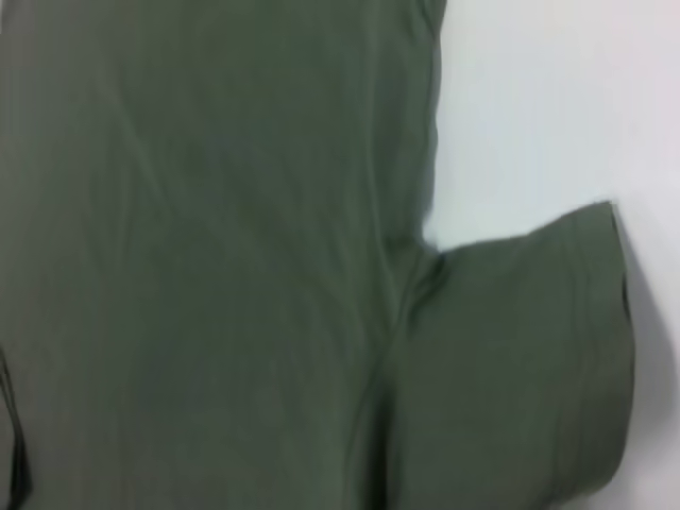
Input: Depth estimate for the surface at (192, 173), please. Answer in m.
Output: 0.435 m
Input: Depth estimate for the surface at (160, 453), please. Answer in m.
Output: 0.386 m
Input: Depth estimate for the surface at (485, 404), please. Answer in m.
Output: 0.275 m
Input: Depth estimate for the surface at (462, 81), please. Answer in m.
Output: 0.325 m
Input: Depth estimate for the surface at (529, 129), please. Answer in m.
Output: 0.297 m
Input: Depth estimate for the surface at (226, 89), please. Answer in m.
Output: 0.436 m
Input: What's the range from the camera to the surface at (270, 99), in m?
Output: 0.406 m
